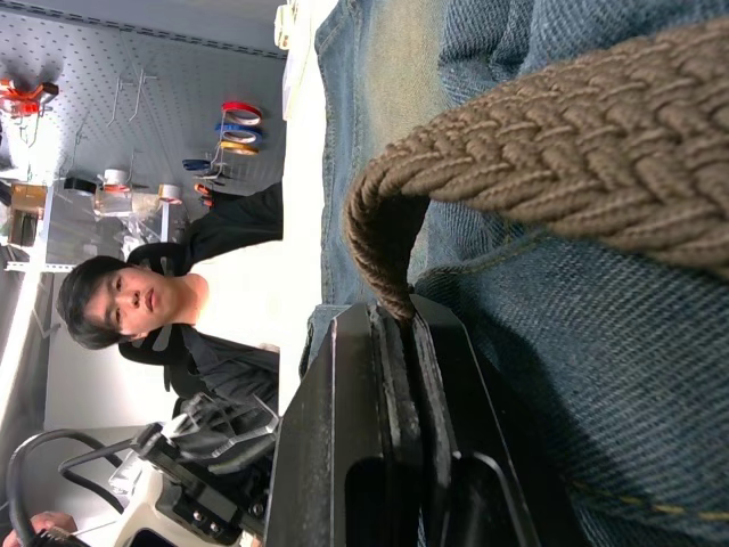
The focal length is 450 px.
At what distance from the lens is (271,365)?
1.03m

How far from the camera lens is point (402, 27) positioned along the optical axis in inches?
7.20

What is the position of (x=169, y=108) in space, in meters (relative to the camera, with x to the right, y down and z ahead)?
(-0.462, -0.380, 1.045)

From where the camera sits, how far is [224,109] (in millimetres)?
1032

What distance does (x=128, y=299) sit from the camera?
0.94 metres

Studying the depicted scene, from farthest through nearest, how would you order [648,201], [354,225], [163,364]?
[163,364] > [354,225] > [648,201]

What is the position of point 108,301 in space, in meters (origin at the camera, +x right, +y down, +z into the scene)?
(-0.542, 0.069, 0.934)

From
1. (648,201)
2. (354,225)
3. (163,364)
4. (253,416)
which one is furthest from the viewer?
(163,364)

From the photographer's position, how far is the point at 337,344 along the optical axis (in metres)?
0.07

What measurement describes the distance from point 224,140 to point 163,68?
29.6 cm

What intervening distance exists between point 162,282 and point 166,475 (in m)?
0.86

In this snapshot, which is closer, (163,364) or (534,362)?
(534,362)

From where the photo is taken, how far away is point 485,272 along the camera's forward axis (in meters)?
0.09

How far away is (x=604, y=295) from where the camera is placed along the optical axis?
0.07 metres

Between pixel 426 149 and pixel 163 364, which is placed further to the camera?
pixel 163 364

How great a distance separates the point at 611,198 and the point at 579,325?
23 millimetres

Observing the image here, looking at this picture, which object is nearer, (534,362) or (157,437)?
(534,362)

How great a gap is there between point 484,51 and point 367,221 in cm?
5.1

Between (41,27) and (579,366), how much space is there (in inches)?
40.69

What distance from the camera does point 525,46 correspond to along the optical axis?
0.09m

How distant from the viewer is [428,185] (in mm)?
64

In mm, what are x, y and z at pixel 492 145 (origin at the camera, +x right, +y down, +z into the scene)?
(18, -17, 61)

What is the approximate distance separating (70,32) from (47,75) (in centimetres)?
17.4
